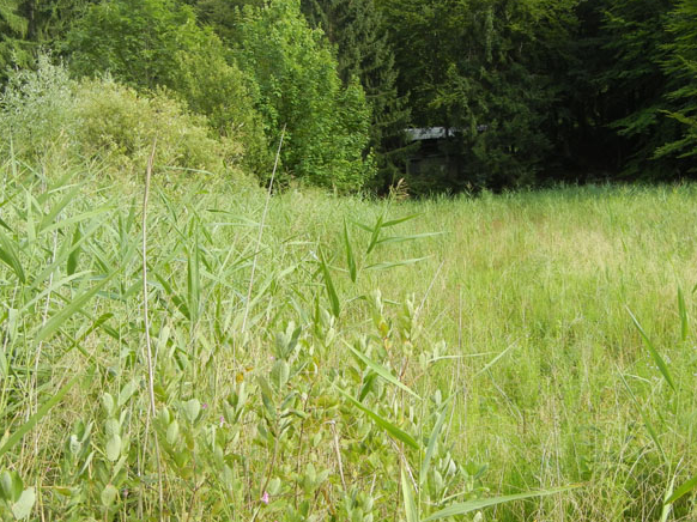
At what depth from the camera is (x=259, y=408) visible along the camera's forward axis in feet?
4.35

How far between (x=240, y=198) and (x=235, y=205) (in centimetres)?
60

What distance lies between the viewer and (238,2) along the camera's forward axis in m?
41.2

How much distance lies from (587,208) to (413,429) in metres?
9.52

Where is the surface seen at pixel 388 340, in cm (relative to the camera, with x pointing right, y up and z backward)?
(9, -17, -130)

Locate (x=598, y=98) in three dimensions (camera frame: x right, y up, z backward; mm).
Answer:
(11706, 7608, -28216)

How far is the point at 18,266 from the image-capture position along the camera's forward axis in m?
1.36

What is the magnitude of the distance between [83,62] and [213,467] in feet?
96.0

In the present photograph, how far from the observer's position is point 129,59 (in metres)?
27.9

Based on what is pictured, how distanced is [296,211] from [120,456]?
5779mm

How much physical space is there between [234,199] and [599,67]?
2684 centimetres

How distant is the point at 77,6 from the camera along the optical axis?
34.4 metres

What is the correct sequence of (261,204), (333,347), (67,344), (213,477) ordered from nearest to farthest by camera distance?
(213,477) < (333,347) < (67,344) < (261,204)

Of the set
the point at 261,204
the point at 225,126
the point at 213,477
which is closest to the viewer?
the point at 213,477

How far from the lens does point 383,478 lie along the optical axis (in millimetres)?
1307

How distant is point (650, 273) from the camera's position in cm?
464

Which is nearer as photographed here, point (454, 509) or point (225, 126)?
point (454, 509)

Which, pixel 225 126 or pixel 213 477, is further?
pixel 225 126

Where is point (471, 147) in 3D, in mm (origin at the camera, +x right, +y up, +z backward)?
(5421, 4983, -26933)

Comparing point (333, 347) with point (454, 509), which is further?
point (333, 347)

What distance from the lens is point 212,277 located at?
6.56 ft

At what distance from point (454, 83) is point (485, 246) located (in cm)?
2174

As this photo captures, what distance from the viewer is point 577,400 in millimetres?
2493
